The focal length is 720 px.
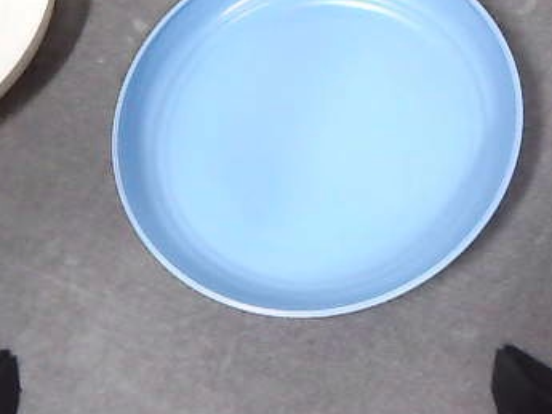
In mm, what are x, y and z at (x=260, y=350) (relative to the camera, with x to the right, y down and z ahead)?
(-8, 69, 344)

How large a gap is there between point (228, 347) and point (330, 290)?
57 mm

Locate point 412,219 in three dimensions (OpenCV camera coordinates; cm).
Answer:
(6.5, 0.6, 34.6)

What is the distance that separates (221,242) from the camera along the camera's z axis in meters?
0.358

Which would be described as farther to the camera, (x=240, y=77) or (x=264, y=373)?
(x=240, y=77)

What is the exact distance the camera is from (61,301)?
0.372 metres

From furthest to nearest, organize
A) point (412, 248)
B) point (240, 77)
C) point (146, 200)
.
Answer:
point (240, 77), point (146, 200), point (412, 248)

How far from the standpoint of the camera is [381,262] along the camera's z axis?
339 millimetres

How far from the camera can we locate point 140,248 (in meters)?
0.374

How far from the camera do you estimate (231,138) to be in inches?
14.86

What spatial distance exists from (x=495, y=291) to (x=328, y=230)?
81 mm

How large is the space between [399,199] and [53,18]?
0.240 m

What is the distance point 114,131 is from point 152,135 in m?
0.022

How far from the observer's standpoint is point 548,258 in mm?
334

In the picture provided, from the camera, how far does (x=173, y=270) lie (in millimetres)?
341

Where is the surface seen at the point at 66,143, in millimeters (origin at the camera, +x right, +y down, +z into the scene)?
(-118, -36, 403)

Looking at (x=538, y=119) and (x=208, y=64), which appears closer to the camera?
(x=538, y=119)

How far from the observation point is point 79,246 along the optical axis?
0.380 m

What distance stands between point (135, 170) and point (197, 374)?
0.107m

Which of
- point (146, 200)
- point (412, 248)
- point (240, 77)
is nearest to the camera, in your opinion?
point (412, 248)

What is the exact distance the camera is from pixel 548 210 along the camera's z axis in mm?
342

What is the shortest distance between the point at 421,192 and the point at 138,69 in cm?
16.0
